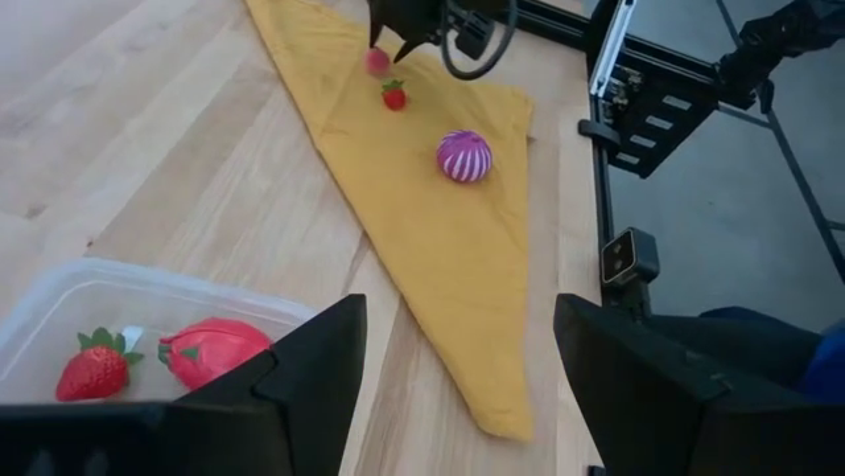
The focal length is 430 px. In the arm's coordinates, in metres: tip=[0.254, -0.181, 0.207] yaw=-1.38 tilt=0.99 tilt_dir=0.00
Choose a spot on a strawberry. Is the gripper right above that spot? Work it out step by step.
Strawberry: pixel (91, 374)
Where the gripper would land: (351, 451)
Error right in the picture ≈ -0.156 m
Error up in the picture ≈ 0.029 m
Picture right, in the arm's axes = (cos(yaw), sin(yaw)) = (cos(-1.38), sin(-1.38)) = (0.190, -0.982)
Picture up, in the arm's axes = (-sin(yaw), cos(yaw)) = (0.982, 0.190)
Move = error right * picture right + error up * picture up = -0.156 * (0.190, -0.982) + 0.029 * (0.982, 0.190) = (-0.001, 0.159) m
New position = tip + move = (0.254, -0.181) + (-0.001, 0.159) = (0.253, -0.022) m
Length of the move = sqrt((-0.001)^2 + 0.159^2) = 0.159 m
Lined up (within 0.02 m)? 0.159 >= 0.02, so no
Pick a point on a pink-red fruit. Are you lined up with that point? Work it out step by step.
Pink-red fruit: pixel (213, 349)
Where the gripper would land: (351, 451)
Error right in the picture ≈ -0.091 m
Error up in the picture ≈ 0.044 m
Picture right, in the arm's axes = (cos(yaw), sin(yaw)) = (cos(-1.38), sin(-1.38)) = (0.190, -0.982)
Picture up, in the arm's axes = (-sin(yaw), cos(yaw)) = (0.982, 0.190)
Move = error right * picture right + error up * picture up = -0.091 * (0.190, -0.982) + 0.044 * (0.982, 0.190) = (0.026, 0.098) m
New position = tip + move = (0.254, -0.181) + (0.026, 0.098) = (0.280, -0.083) m
Length of the move = sqrt(0.026^2 + 0.098^2) = 0.101 m
Lined up (within 0.02 m)? 0.101 >= 0.02, so no
